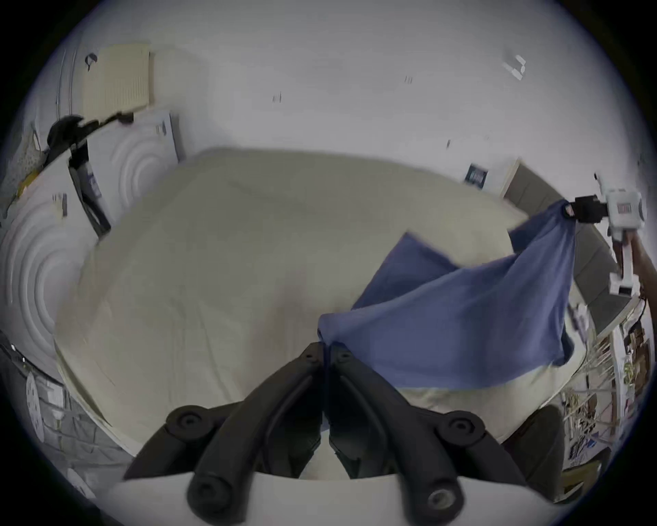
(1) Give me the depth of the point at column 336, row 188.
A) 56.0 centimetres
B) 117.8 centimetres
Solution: A)
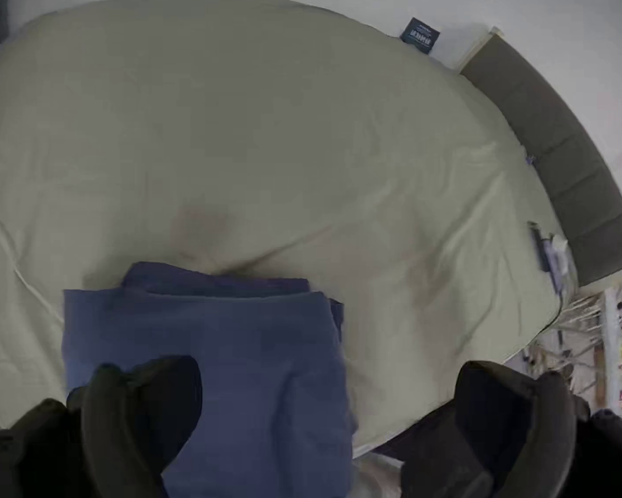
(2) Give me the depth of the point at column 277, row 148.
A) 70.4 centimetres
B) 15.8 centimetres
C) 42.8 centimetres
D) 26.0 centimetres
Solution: D)
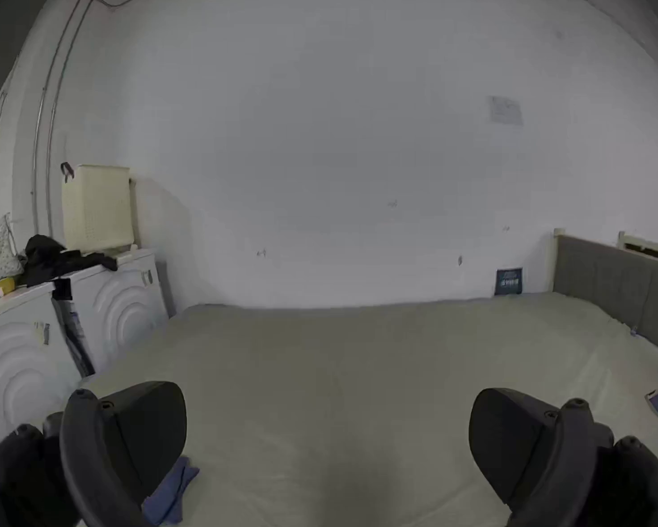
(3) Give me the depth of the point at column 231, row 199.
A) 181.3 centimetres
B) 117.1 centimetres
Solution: B)
